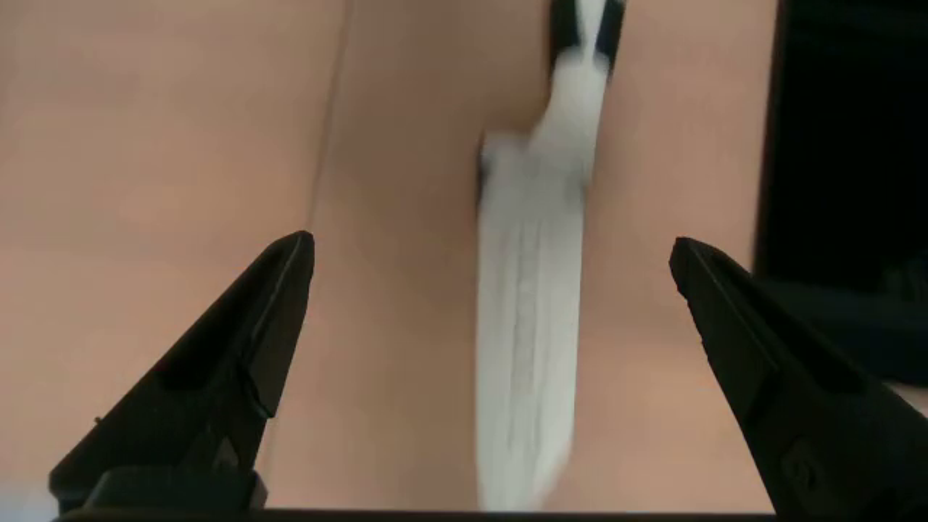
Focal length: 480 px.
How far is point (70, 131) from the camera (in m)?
0.219
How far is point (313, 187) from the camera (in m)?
0.221
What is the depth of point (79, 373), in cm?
20.6
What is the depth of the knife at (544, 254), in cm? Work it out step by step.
Real span: about 4.5 cm
Endpoints: (479, 248), (580, 258)
Span in the image = sqrt((580 - 479)^2 + (258 - 248)^2) = 101 px
Depth = focal length * real span / span in the image = 480 * 4.5 / 101 = 21.4 cm
